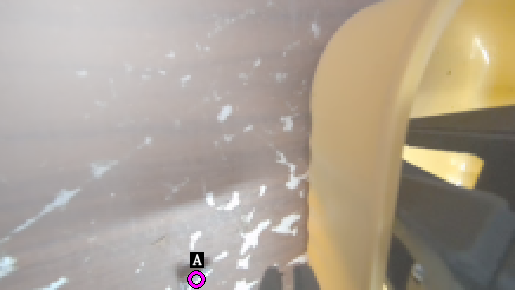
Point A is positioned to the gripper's left.
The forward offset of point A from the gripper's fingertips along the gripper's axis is 17 millimetres.
